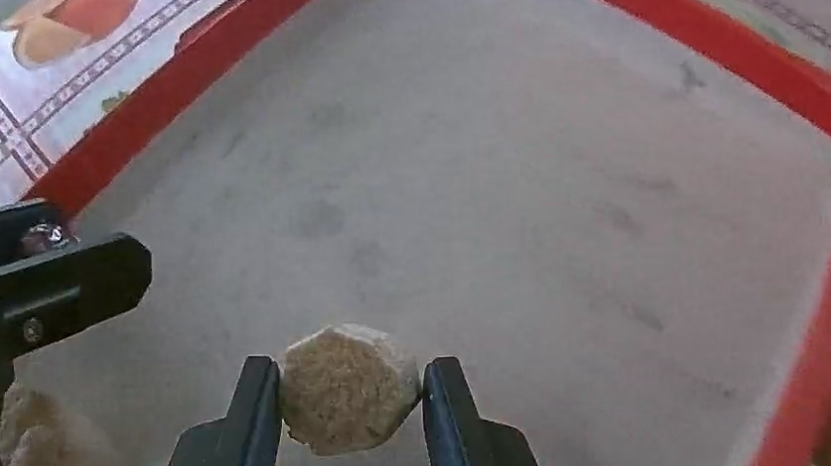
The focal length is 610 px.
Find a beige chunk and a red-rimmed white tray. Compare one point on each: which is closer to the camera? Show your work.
Beige chunk: pixel (351, 387), depth ≈ 11.0 cm
Red-rimmed white tray: pixel (468, 136), depth ≈ 18.4 cm
Compare the depths: 11.0 < 18.4
Answer: beige chunk
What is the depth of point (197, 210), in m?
0.187
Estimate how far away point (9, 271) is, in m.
0.109
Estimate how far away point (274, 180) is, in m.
0.187
